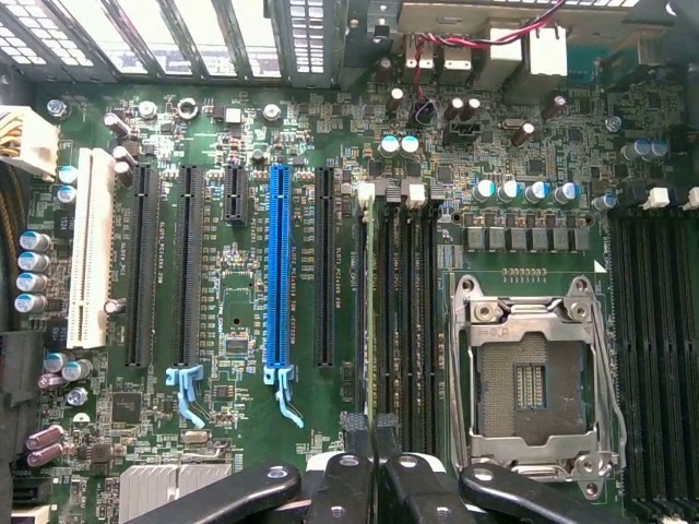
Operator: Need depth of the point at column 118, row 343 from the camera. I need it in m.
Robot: 0.193 meters
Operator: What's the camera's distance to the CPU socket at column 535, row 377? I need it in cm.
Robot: 20.0 centimeters
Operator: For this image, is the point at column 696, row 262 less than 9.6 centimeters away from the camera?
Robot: No
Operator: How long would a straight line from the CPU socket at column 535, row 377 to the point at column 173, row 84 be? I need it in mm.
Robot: 222 millimeters
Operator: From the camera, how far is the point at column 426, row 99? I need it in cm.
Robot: 19.7 centimeters
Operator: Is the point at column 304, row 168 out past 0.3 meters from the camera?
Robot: No
